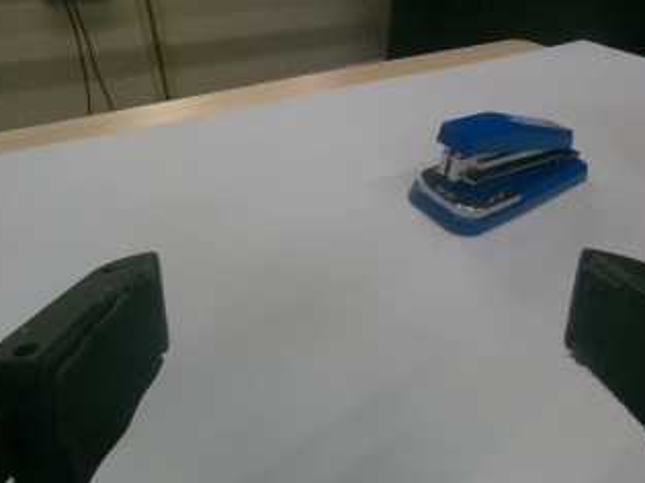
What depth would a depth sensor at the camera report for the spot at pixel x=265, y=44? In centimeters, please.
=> about 151.9 centimeters
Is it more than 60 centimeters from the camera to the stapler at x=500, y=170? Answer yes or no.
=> no
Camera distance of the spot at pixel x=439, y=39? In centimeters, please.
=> about 127.5 centimeters
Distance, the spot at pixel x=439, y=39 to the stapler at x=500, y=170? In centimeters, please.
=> about 115.8 centimeters
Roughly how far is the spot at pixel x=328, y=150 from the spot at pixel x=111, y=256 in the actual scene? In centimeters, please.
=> about 17.6 centimeters
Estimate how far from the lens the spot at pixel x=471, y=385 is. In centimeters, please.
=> about 18.7 centimeters
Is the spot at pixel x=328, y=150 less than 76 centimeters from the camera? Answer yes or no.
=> yes
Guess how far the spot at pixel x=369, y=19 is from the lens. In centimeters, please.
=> about 169.0 centimeters
